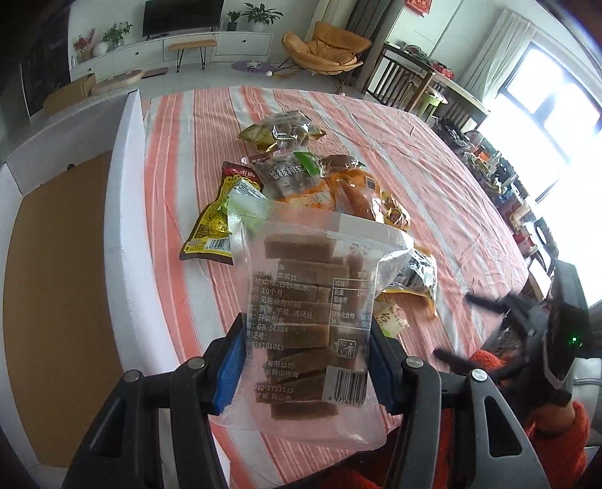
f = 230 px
Query: Which is the closer of the two, the spot at (387,81) or the spot at (265,221)?
A. the spot at (387,81)
B. the spot at (265,221)
Result: B
Query: how far past the spot at (274,327) is the spot at (204,286), depth-wise
A. 3.4 inches
B. 4.7 inches
Result: B
Query: Estimate the true distance between the spot at (227,302) and the spot at (477,141).
A. 12.3 inches
B. 25.7 inches
C. 112.2 inches
D. 53.7 inches
Result: D
Query: What depth would a depth sensor at the camera report for the spot at (477,141)?
A. 16.3 inches
B. 23.4 inches
C. 33.8 inches
Result: C
Query: In this picture, how far from the camera is the spot at (438,102)?
A. 61.5 inches
B. 127.4 inches
Result: A
Query: what depth is the spot at (227,302) at
A. 2.1 inches
B. 8.7 inches
C. 4.2 inches
D. 17.7 inches
Result: B
